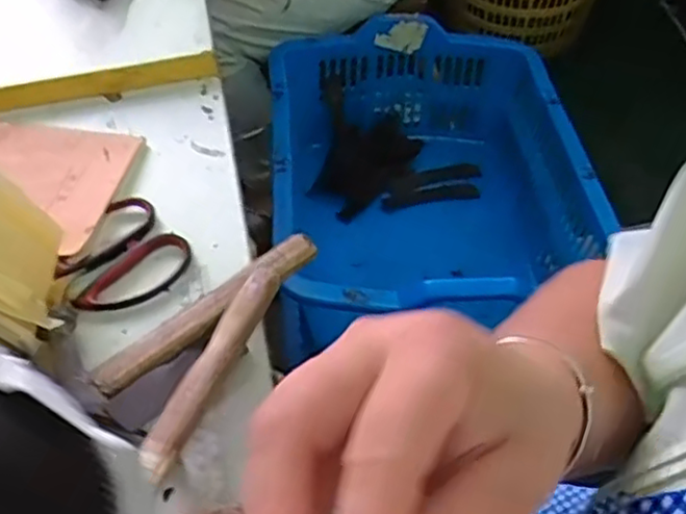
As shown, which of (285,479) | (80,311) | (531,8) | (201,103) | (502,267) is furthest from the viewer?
(531,8)

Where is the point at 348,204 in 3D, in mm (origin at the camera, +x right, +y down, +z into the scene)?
(8, -81, 1086)

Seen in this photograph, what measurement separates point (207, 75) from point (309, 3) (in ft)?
1.477

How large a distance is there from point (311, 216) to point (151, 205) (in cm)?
42.6

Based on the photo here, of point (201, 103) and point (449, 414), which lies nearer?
point (449, 414)

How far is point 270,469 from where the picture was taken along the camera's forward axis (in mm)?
172

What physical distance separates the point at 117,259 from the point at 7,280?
3.72 inches

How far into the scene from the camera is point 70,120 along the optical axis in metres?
0.656

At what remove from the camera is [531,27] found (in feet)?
5.511

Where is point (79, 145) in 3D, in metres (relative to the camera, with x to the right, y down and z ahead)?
(-0.231, -0.098, 0.632)

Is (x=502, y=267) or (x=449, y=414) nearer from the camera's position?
(x=449, y=414)

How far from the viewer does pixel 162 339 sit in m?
0.510

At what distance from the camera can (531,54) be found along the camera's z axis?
1.041m

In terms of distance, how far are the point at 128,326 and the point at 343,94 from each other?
690 millimetres

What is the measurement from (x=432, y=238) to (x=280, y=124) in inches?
11.50

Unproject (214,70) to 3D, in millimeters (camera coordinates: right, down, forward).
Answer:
(-121, -177, 677)

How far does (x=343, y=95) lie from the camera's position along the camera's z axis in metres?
1.134

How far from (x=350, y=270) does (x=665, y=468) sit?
718 mm

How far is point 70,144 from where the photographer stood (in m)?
0.634

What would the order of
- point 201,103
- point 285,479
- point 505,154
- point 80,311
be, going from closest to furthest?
point 285,479 → point 80,311 → point 201,103 → point 505,154

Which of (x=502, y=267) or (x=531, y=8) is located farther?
(x=531, y=8)

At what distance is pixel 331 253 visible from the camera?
98.4 centimetres

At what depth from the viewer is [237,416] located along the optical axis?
498 mm
